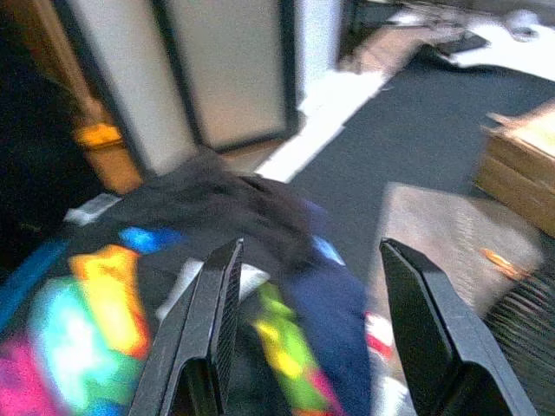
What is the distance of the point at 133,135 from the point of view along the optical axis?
2.348ft

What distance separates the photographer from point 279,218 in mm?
308

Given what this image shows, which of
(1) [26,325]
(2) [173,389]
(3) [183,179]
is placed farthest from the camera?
(3) [183,179]

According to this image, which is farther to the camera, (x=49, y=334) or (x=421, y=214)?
(x=421, y=214)

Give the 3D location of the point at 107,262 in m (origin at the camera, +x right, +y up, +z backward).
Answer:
(-0.122, -0.040, -0.251)

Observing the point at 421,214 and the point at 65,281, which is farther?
the point at 421,214

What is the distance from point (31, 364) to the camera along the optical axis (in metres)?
0.206

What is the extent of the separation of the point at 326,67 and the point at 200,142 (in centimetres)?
47.3

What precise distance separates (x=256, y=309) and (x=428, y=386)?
0.502 feet

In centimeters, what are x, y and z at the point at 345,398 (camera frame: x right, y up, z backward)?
(4.3, -12.1, -22.3)

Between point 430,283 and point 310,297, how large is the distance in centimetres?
19.7

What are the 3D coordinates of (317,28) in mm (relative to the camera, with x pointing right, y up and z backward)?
(114, 509, -992)

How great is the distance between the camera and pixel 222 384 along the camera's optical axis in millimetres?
74

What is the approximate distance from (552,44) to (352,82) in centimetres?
83.8

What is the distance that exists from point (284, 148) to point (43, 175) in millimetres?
857

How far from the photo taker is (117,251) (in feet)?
0.858

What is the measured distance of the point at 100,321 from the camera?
8.39 inches

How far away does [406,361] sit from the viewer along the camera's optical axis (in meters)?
0.092

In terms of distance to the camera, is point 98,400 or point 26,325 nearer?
point 98,400

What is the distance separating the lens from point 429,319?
0.076 m

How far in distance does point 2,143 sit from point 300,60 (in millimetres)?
830

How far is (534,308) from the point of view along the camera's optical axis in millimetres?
289

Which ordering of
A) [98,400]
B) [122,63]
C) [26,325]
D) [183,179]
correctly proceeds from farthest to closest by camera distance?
1. [122,63]
2. [183,179]
3. [26,325]
4. [98,400]
